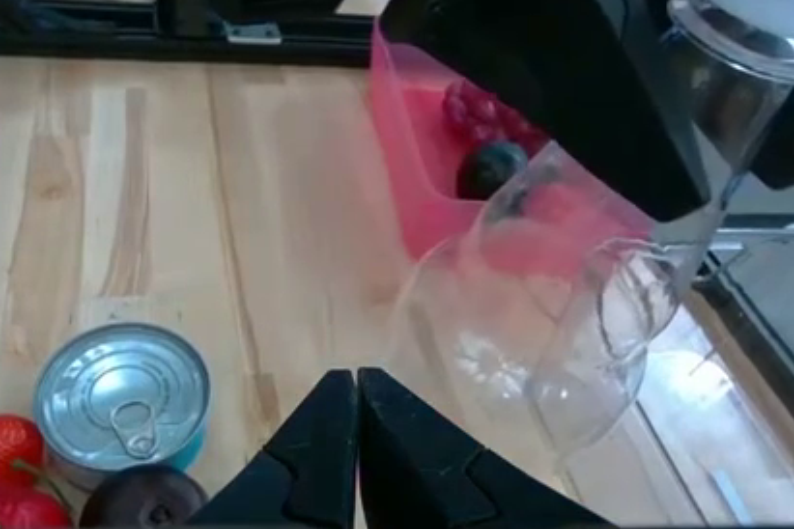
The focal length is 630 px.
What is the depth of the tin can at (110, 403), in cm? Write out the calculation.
Actual size: about 8.4 cm
Opposite edges: (35, 420), (208, 383)
Size in the image = sqrt((208 - 35)^2 + (420 - 383)^2) = 177 px
Depth = focal length * actual size / size in the image = 630 * 8.4 / 177 = 29.9 cm
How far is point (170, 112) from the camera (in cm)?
52.7
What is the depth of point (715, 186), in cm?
14.1
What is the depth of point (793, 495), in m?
0.37
